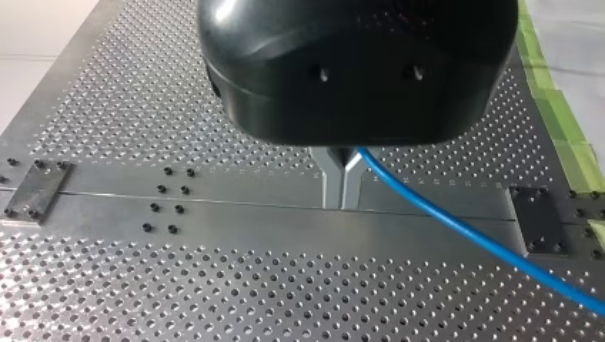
I want to know how far pixel (29, 317) is from the camera.
Options: 65cm | 45cm | 93cm | 134cm
Answer: 45cm
i need the depth for pixel (14, 235)
Options: 35cm | 51cm | 17cm | 24cm
Answer: 51cm
How much farther off is pixel (552, 52) than pixel (512, 265)?
Options: 15cm | 28cm
Answer: 28cm
Of pixel (461, 157) and pixel (395, 245), which one is farther from the camera?
Options: pixel (395, 245) | pixel (461, 157)
Answer: pixel (461, 157)
Estimate how far from the lens pixel (534, 298) is.
Options: 47cm | 103cm
Answer: 47cm
